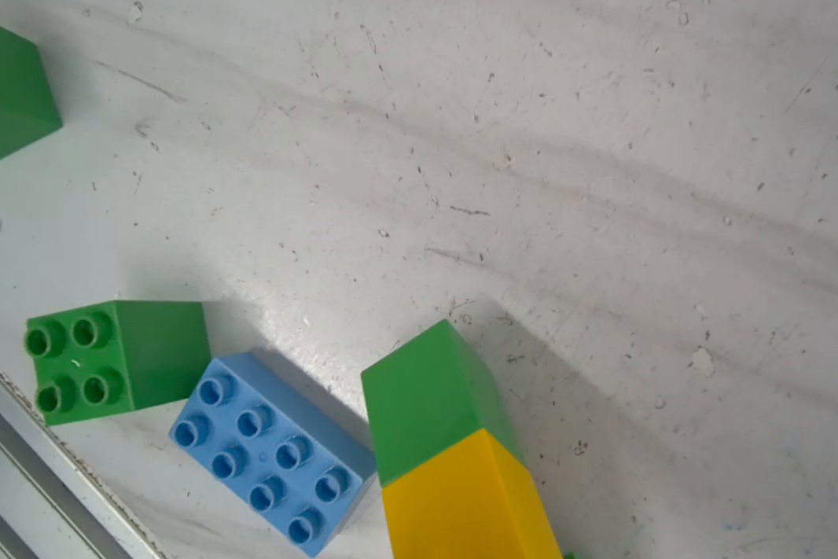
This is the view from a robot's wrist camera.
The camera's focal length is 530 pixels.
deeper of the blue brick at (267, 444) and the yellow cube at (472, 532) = blue brick
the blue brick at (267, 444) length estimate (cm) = 6.2
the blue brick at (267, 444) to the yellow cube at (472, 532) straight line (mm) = 87
